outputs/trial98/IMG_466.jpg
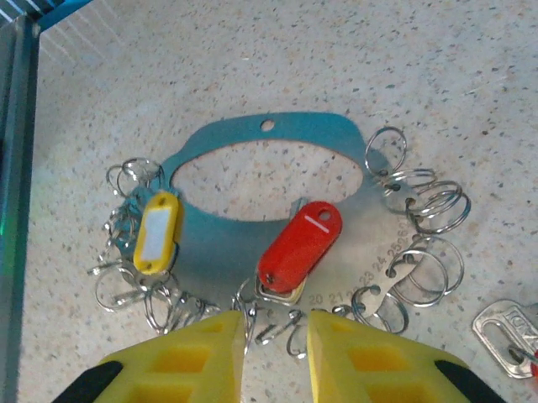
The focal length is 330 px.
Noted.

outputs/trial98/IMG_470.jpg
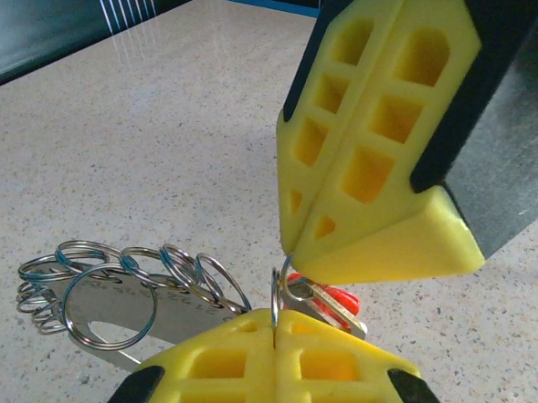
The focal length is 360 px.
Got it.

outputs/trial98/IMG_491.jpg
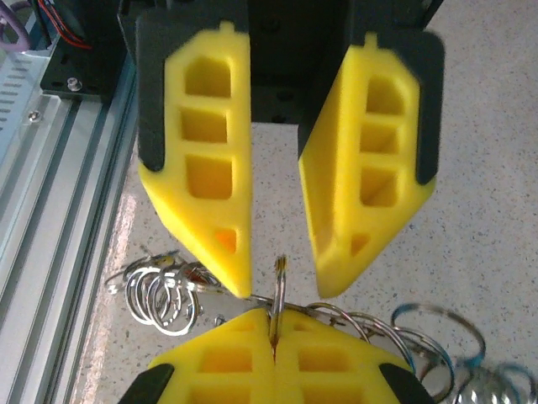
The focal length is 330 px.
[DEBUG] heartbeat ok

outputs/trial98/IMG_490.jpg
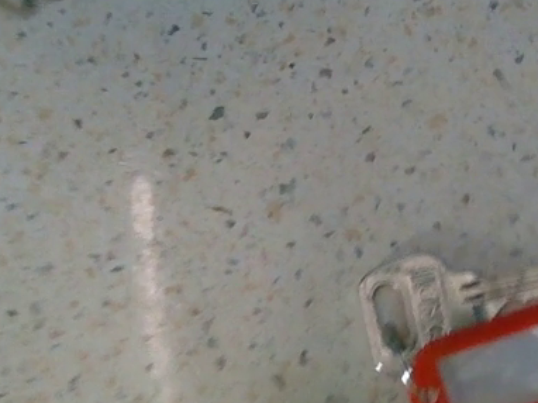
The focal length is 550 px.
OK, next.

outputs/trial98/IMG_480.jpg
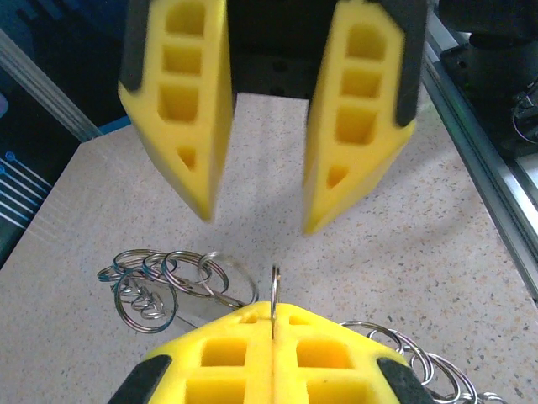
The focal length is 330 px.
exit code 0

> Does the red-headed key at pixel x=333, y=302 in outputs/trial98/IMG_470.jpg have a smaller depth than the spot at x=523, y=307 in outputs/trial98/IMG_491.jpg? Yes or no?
yes
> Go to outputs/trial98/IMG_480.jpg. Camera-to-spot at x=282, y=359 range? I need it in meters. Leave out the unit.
0.063
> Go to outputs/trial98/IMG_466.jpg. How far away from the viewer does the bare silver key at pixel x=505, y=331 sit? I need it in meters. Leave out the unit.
0.118
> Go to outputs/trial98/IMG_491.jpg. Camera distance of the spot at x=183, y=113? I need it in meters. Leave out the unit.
0.076
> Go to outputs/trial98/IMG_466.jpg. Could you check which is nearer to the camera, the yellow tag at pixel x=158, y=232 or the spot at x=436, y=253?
spot at x=436, y=253
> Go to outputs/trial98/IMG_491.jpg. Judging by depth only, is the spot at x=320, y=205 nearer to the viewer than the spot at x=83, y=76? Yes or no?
yes
